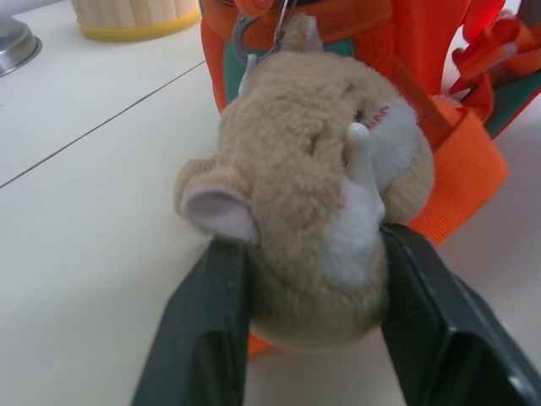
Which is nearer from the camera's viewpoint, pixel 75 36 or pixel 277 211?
pixel 277 211

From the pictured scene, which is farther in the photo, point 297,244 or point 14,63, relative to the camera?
point 14,63

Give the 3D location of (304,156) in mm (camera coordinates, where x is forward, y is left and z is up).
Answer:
(75, -8, 11)

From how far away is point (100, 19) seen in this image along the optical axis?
0.370m

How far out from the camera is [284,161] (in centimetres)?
7.4

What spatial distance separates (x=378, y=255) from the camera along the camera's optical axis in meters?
0.075

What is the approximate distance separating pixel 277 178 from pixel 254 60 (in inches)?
1.59

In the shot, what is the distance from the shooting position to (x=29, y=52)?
1.189 feet

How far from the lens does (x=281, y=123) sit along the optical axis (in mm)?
78

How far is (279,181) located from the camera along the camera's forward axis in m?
0.073

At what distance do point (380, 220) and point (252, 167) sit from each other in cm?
3.3

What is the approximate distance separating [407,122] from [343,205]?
0.034 metres

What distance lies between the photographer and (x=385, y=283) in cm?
7.5

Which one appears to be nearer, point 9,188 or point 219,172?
point 219,172

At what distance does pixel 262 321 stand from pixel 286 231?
0.022 m

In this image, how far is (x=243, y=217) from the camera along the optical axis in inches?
2.94

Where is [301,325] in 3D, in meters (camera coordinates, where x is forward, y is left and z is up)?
(0.074, -0.007, -0.027)

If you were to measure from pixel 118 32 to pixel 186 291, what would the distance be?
16.43 inches

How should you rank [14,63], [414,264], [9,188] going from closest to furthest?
[414,264], [9,188], [14,63]

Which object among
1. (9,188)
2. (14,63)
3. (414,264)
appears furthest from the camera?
(14,63)

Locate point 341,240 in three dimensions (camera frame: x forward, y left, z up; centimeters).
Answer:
(7.2, -1.5, -0.8)

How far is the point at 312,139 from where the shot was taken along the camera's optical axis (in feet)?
0.252

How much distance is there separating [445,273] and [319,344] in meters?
0.032
